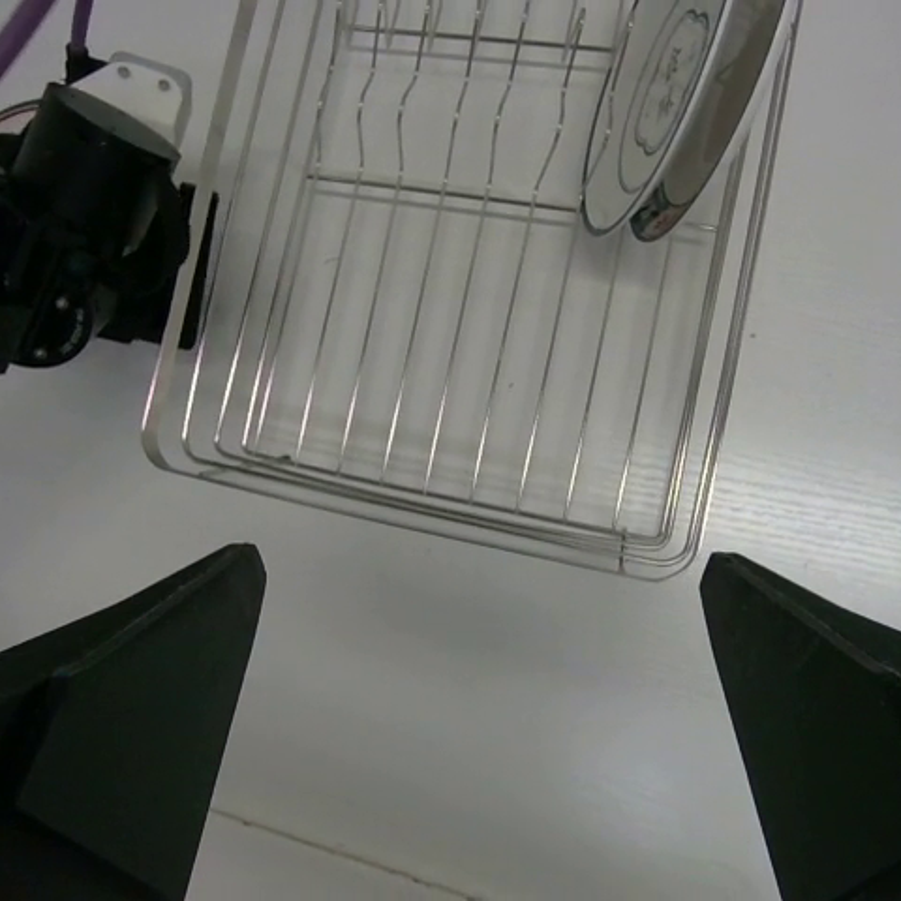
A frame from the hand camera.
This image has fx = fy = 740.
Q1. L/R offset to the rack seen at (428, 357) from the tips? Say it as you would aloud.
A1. Left thirty-five millimetres.

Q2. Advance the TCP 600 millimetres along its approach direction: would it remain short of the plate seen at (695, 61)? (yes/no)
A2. No.

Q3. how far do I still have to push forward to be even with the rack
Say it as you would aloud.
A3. Two hundred ninety-four millimetres.

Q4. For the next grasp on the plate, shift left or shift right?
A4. Right.

